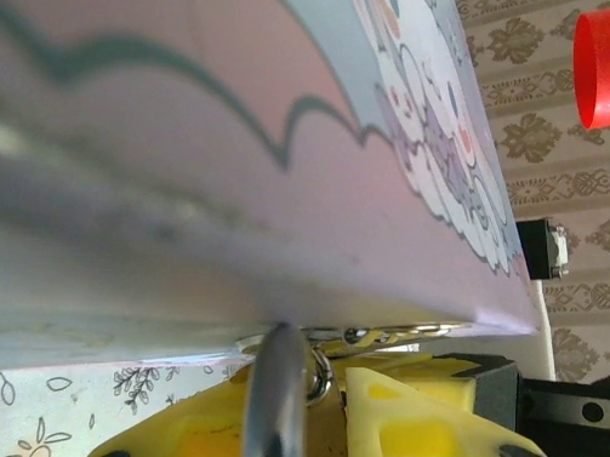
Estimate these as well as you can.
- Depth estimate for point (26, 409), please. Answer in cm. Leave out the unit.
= 10.2
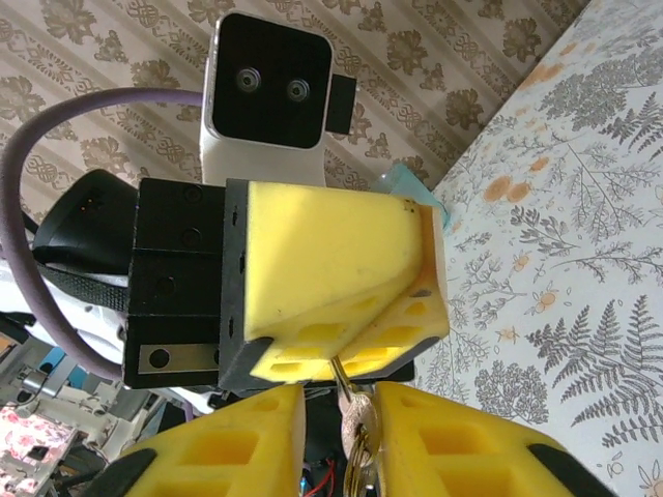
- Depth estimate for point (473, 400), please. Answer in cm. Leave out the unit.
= 33.9
